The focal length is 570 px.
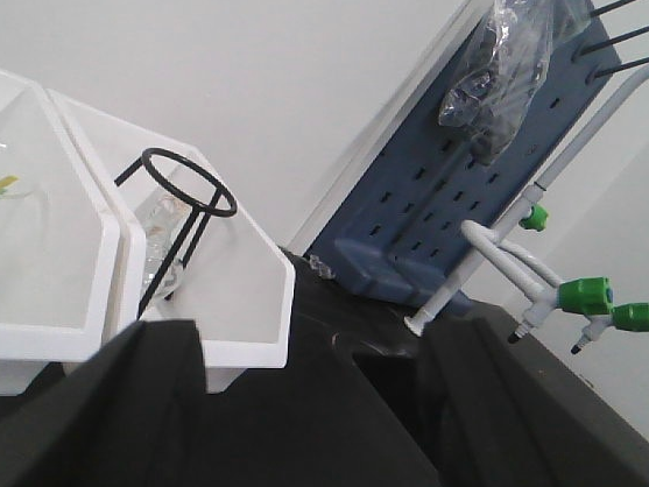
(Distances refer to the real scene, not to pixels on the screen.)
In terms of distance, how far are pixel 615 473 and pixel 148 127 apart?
57.0cm

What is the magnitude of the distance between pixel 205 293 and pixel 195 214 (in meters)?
0.110

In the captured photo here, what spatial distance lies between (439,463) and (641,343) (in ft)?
4.531

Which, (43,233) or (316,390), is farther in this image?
(316,390)

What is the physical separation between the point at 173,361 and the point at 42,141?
1.106ft

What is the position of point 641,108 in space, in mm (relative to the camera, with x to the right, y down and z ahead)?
(675, -288, 1235)

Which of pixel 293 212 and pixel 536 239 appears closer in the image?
pixel 293 212

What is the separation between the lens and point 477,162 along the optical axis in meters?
0.939

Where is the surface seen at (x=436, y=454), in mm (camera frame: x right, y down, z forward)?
(18, 34, 96)

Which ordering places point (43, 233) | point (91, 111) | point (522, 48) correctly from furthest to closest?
point (522, 48) → point (91, 111) → point (43, 233)

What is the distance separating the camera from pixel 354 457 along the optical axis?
51.3 centimetres

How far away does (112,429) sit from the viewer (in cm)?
8.1

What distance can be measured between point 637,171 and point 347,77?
93.4 centimetres

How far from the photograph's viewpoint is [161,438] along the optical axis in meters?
0.083

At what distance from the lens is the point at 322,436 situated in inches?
20.01

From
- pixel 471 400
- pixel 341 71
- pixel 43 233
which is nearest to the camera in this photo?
pixel 471 400

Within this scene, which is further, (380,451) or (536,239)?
(536,239)

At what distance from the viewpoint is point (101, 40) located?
0.499m

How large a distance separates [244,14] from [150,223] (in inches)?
9.92

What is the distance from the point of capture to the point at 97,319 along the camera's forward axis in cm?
31.8

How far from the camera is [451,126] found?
72.5 cm

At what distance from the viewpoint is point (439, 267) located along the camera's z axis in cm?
109.9

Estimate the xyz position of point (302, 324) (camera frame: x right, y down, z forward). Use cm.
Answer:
(-2.5, 9.4, 66.8)
